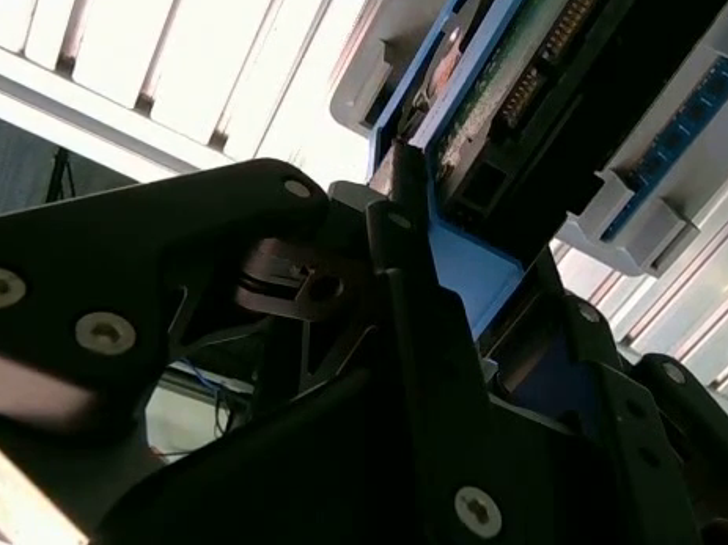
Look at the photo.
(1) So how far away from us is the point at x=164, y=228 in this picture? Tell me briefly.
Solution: About 3.5 in from the camera.
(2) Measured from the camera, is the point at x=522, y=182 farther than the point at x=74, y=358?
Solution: Yep.
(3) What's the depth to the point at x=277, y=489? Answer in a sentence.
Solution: The depth is 2.6 in.
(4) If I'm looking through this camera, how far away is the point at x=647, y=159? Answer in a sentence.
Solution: It's roughly 12.2 in from the lens.
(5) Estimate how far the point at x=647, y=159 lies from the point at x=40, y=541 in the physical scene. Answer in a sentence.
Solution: It's about 12.4 in.
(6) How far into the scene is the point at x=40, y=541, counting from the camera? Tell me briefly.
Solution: Approximately 2.6 in.
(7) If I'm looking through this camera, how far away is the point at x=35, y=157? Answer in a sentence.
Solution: The point at x=35, y=157 sits about 49.2 in away.
